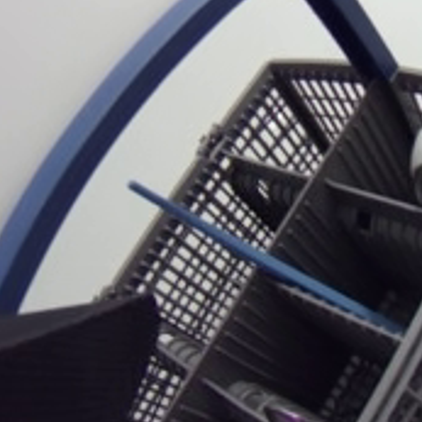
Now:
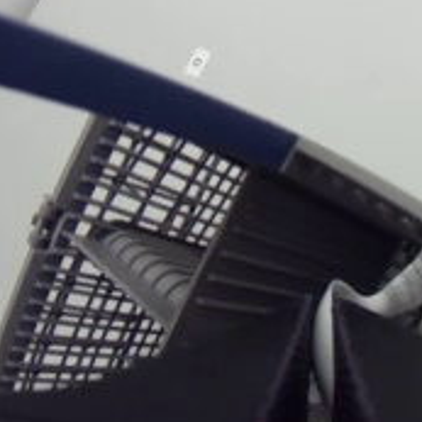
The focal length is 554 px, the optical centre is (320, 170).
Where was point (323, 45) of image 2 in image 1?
hidden
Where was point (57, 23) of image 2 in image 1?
hidden
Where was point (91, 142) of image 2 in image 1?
[252, 94]
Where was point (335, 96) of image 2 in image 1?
hidden
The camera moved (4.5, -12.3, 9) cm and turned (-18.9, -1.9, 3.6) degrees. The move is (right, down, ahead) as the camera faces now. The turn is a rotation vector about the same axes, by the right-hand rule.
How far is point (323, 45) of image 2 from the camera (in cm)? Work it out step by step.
Match in image 1: hidden, so can't triangulate
Depth ≈ 29.0 cm
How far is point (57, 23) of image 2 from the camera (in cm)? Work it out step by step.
Match in image 1: hidden, so can't triangulate
Depth ≈ 43.9 cm
